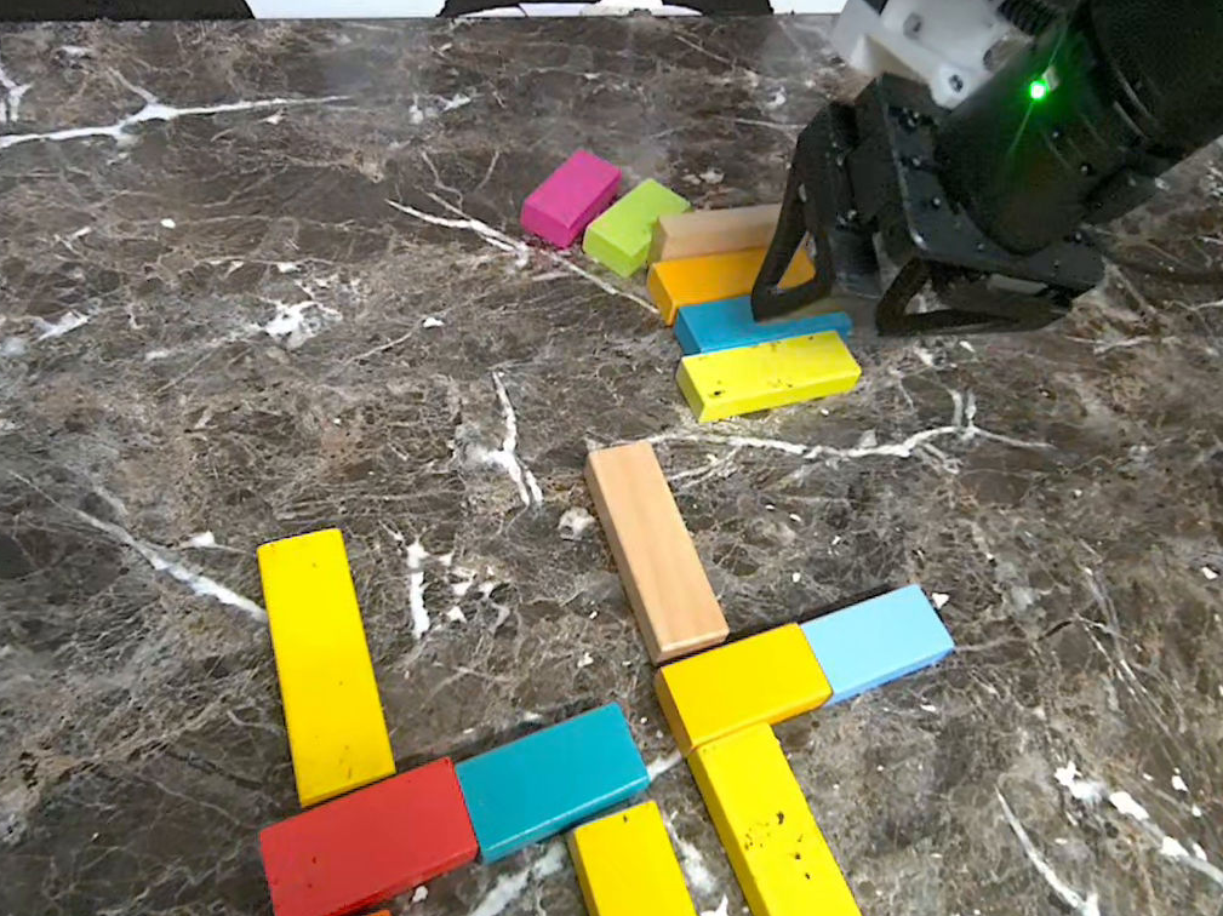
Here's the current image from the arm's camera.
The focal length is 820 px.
Prompt: Actual length of the plain yellow block at <338, 736>, please. I need it in cm. Answer in JSON.
Response: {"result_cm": 8.8}

